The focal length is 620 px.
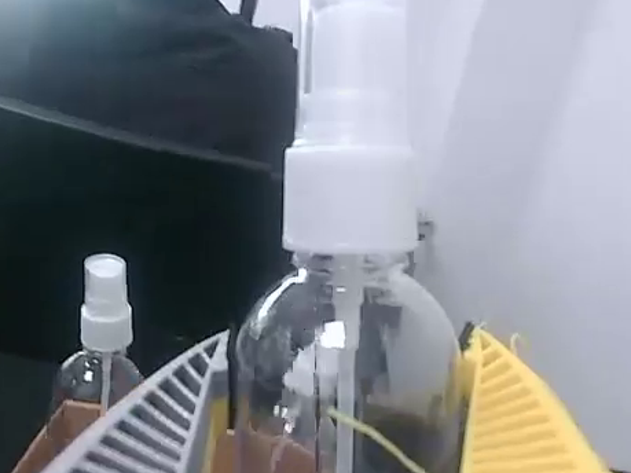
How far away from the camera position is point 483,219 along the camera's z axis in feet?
5.336

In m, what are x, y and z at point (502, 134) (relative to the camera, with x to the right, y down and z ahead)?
(0.470, -0.257, 1.580)

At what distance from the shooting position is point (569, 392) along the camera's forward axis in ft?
4.438

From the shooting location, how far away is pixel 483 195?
1.620 meters

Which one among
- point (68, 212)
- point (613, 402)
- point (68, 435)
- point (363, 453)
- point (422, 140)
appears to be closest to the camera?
point (363, 453)

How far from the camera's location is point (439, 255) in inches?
66.89

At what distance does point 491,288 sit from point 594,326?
13.52 inches

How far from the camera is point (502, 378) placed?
0.109m

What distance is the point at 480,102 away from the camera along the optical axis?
1.603 metres

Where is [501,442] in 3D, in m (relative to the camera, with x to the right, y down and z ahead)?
(0.028, 0.031, 0.094)

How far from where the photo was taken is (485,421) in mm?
99

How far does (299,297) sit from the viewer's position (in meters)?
0.114

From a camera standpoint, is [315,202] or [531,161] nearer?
[315,202]

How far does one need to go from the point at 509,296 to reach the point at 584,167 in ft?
1.211

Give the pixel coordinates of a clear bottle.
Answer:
(344,414)

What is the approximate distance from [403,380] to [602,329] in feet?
4.343

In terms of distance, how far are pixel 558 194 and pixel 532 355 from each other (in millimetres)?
383

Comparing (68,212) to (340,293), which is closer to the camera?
(340,293)
